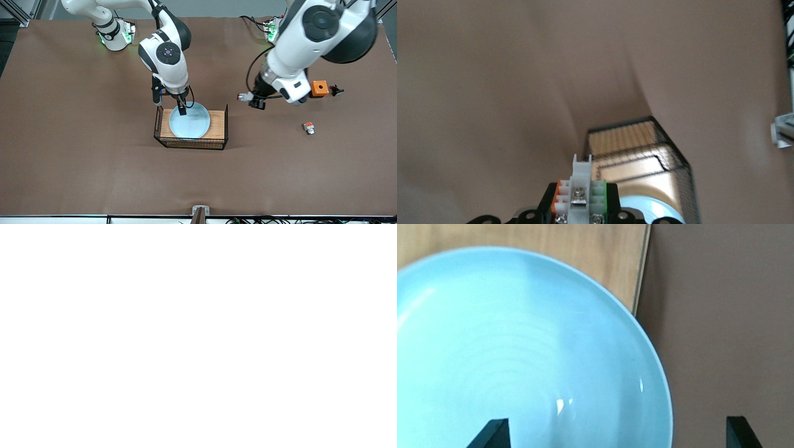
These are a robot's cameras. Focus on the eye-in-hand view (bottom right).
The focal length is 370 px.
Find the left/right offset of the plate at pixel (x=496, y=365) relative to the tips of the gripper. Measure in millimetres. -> It's 70 mm left.
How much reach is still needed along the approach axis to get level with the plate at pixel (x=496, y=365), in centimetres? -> Roughly 4.3 cm.
